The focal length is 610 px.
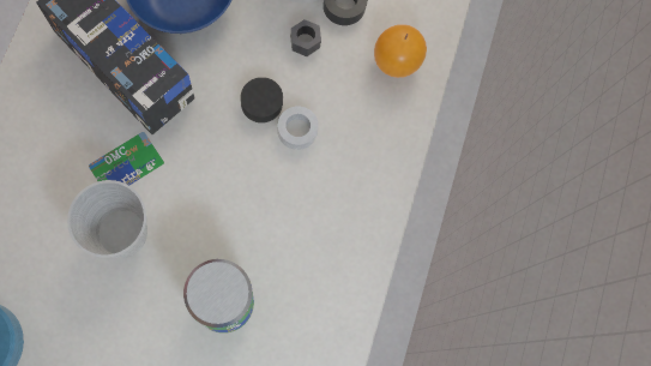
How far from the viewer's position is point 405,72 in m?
0.81

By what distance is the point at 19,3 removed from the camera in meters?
1.70

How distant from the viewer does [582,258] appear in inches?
30.38

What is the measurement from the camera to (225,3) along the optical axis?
832mm

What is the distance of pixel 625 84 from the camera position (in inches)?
32.75

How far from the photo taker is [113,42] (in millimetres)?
748

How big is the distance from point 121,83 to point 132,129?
78mm

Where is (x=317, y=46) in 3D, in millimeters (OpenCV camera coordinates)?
(-14, -182, 839)

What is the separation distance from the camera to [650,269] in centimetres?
62.3

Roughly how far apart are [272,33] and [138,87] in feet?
0.70

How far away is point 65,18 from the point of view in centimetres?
75.1

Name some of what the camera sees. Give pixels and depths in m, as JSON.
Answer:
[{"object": "cup", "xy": [108, 220], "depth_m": 0.750}, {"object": "cap", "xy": [261, 100], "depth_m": 0.800}, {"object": "box", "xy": [118, 49], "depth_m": 0.746}, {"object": "nut", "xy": [308, 30], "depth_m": 0.847}]

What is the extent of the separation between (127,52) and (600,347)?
62.7 cm

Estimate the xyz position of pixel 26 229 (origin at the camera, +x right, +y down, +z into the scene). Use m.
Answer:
(-0.381, 0.058, 0.740)

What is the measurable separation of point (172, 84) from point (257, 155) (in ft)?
0.47
